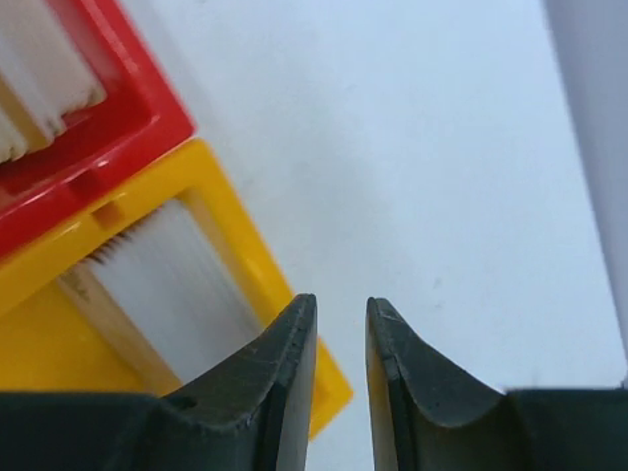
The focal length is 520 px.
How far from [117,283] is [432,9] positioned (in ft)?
0.721

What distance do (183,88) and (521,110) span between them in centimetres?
22.4

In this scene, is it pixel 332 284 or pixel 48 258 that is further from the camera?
pixel 332 284

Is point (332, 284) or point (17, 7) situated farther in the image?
point (332, 284)

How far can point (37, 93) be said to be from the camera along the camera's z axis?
15.5 cm

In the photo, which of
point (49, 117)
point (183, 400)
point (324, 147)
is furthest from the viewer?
point (324, 147)

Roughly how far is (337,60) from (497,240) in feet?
0.567

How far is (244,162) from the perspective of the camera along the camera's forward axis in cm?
24.6

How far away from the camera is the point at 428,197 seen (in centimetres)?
31.0

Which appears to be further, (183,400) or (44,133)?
(44,133)

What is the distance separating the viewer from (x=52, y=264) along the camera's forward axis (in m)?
0.139

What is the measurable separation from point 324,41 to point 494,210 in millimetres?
166

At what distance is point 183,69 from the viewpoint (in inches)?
8.80

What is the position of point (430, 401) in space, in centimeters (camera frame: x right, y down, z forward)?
(1.7, 2.4, 7.4)

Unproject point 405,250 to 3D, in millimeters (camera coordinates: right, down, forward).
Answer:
(55, 9, 309)

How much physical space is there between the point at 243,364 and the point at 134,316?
0.096 meters

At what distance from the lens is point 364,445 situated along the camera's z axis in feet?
1.066

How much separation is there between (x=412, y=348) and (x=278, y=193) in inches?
6.60

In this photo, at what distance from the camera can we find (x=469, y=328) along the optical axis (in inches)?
14.00

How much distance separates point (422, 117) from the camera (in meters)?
0.295

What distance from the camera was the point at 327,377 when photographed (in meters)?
0.196

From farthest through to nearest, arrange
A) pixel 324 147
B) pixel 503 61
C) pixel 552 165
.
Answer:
pixel 552 165
pixel 503 61
pixel 324 147

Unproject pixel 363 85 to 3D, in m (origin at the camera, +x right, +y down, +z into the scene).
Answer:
(0.026, -0.078, 0.271)
